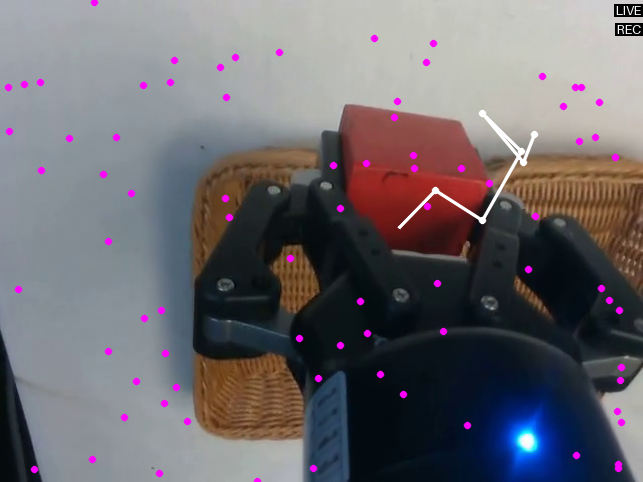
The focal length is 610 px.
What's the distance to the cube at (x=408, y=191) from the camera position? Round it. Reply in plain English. Seen from the camera, the cube at (x=408, y=191) lies at a depth of 18 centimetres.
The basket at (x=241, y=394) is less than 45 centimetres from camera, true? no
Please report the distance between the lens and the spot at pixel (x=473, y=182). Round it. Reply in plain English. Measured from the camera, the spot at pixel (x=473, y=182) is 18 centimetres away.
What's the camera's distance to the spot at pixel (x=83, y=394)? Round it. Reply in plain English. The spot at pixel (x=83, y=394) lies at roughly 61 centimetres from the camera.
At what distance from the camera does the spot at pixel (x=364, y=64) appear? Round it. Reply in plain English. The spot at pixel (x=364, y=64) lies at roughly 44 centimetres from the camera.
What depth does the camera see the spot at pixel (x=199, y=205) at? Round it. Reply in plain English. The camera is separated from the spot at pixel (x=199, y=205) by 42 centimetres.
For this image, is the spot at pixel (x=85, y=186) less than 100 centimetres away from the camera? yes
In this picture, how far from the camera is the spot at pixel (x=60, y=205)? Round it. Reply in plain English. The spot at pixel (x=60, y=205) has a depth from the camera of 48 centimetres.
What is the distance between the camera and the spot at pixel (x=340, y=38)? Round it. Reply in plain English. Seen from the camera, the spot at pixel (x=340, y=38) lies at a depth of 43 centimetres.
